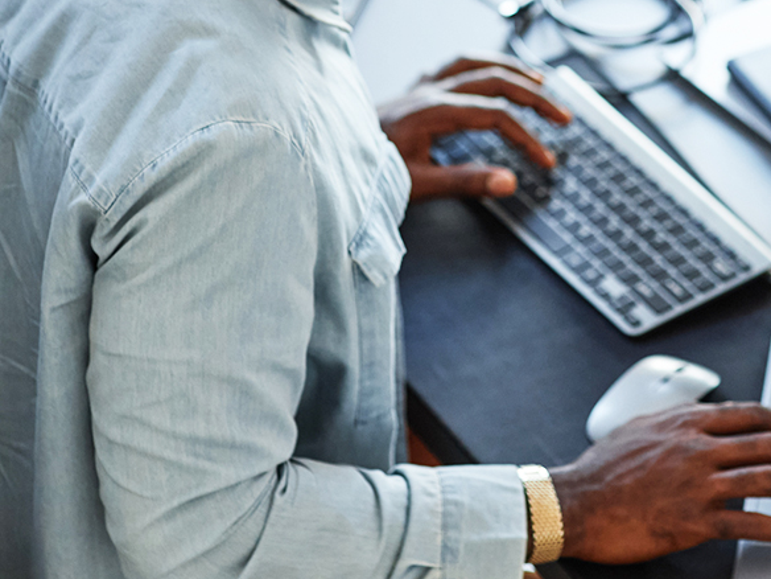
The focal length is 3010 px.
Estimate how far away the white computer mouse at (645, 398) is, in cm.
210.1
